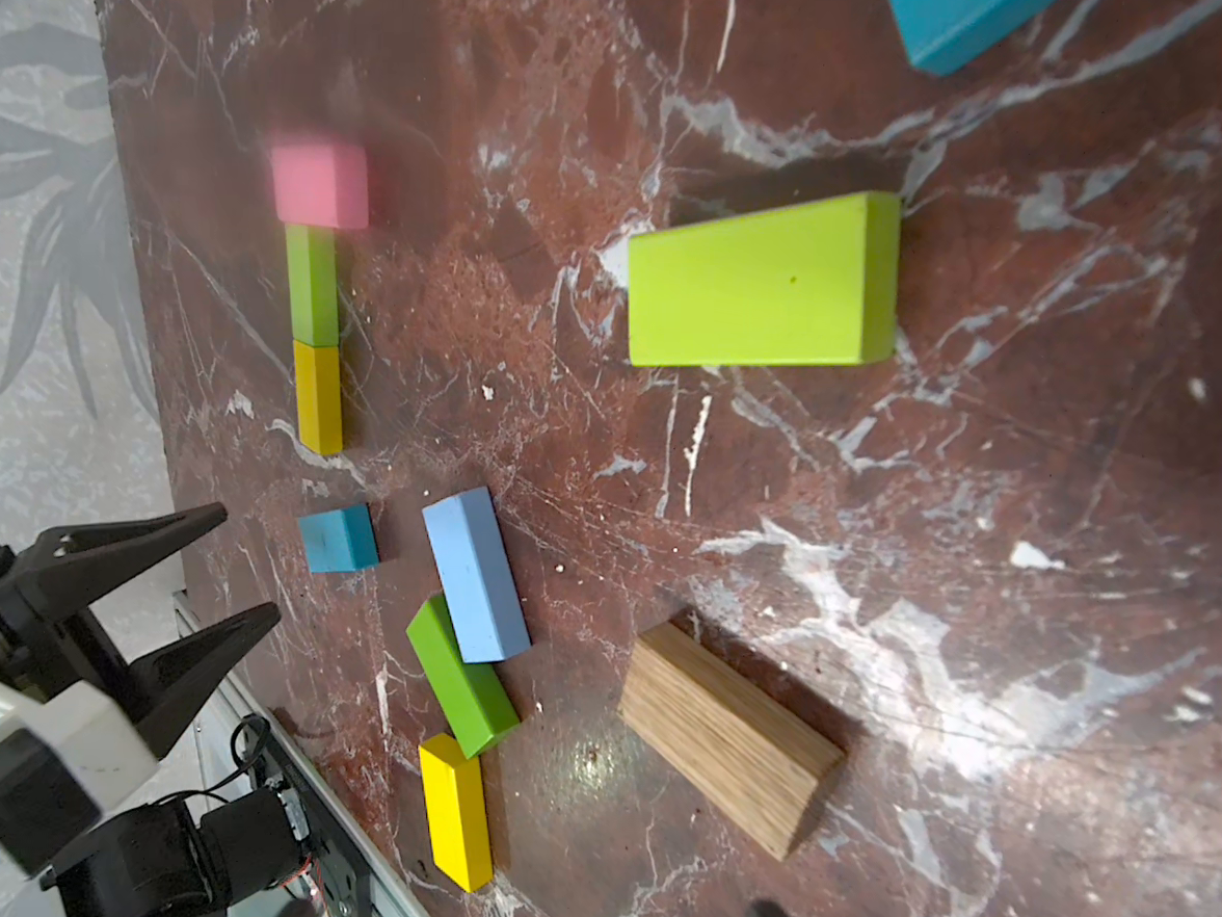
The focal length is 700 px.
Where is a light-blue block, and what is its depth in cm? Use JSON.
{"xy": [460, 522], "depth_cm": 26.2}
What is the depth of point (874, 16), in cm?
13.8
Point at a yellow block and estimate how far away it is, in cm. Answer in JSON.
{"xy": [454, 787], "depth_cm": 31.2}
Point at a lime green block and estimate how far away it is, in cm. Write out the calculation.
Pixel: (766, 288)
Endpoints: (628, 280), (895, 278)
Size in pixels = sqrt((895 - 628)**2 + (280 - 278)**2) = 267 px
True size ~ 6.1 cm
Distance from the camera = focal length * true size / size in pixels = 700 * 6.1 / 267 = 16.0 cm
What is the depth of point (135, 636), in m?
0.73
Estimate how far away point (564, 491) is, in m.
0.24
